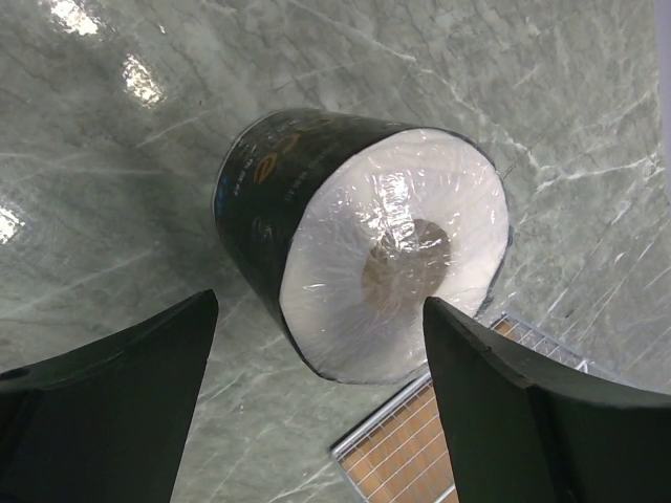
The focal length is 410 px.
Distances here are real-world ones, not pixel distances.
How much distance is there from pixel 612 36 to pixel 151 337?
385 millimetres

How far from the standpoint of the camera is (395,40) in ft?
0.75

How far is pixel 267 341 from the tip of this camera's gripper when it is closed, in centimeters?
12.3

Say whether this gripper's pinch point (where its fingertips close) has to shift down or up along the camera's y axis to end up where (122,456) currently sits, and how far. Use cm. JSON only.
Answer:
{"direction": "down", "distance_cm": 2.5}

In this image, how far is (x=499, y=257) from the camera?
168 millimetres

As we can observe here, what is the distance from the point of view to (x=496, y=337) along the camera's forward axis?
0.10m

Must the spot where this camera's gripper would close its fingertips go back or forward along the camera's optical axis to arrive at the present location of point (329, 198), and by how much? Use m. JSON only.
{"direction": "back", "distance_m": 0.026}

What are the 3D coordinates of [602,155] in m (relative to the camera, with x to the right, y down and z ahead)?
(0.241, -0.089, 0.365)

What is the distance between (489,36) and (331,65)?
0.374ft

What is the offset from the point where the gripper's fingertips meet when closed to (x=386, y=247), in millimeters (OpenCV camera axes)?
(24, -20, -10)

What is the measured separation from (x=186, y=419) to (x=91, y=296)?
0.11 m

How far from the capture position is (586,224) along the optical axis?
1.294ft

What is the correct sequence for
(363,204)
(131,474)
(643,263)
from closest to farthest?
(131,474) < (363,204) < (643,263)

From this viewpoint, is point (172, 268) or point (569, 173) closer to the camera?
point (172, 268)

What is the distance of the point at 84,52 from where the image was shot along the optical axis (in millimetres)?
164

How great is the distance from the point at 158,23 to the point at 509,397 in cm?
19.0

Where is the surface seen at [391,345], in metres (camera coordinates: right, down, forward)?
(0.022, 0.035, 0.159)

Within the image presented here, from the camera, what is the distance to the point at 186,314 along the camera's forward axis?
4.78 inches

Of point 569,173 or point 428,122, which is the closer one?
point 428,122

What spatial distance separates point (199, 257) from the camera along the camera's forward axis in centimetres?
21.9

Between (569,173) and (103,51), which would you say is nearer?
(103,51)

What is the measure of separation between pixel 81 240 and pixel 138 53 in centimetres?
8.7

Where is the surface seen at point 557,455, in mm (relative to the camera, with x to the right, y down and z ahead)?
(33, 30, 61)

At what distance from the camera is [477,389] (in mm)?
92

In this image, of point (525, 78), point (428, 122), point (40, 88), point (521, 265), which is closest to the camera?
point (40, 88)

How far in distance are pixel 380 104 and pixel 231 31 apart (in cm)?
9.1

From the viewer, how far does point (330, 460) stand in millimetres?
337
